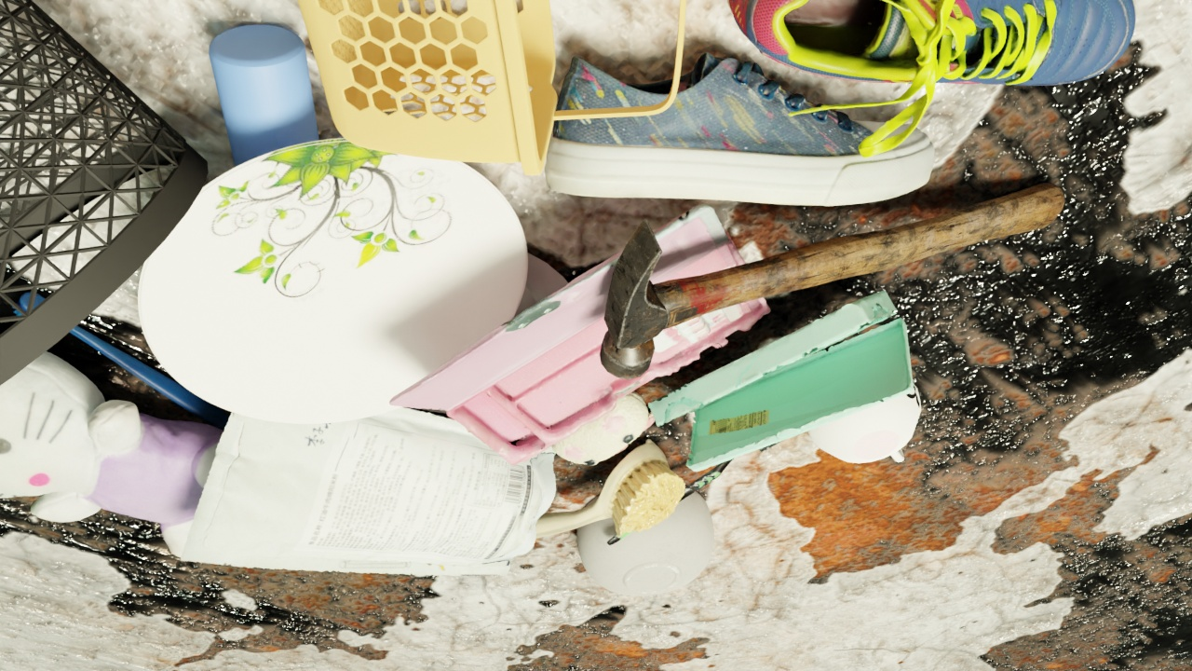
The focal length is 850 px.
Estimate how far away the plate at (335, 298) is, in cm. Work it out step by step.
Edges: (138, 281), (526, 281)
Real span ~ 24.1 cm
Apparent span = 526 - 138 = 388 px
Depth = focal length * real span / apparent span = 850 * 24.1 / 388 = 52.8 cm
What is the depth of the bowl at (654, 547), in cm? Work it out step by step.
Edges: (585, 570), (714, 532)
Real span ~ 12.7 cm
Apparent span = sqrt((714 - 585)**2 + (570 - 532)**2) = 134 px
Depth = focal length * real span / apparent span = 850 * 12.7 / 134 = 80.6 cm
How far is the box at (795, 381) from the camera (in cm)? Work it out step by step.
Edges: (655, 423), (904, 324)
Real span ~ 19.6 cm
Apparent span = sqrt((904 - 655)**2 + (423 - 324)**2) = 268 px
Depth = focal length * real span / apparent span = 850 * 19.6 / 268 = 62.2 cm
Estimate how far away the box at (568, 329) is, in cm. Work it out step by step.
Edges: (397, 406), (719, 219)
Real span ~ 25.3 cm
Apparent span = sqrt((719 - 397)**2 + (406 - 219)**2) = 372 px
Depth = focal length * real span / apparent span = 850 * 25.3 / 372 = 57.8 cm
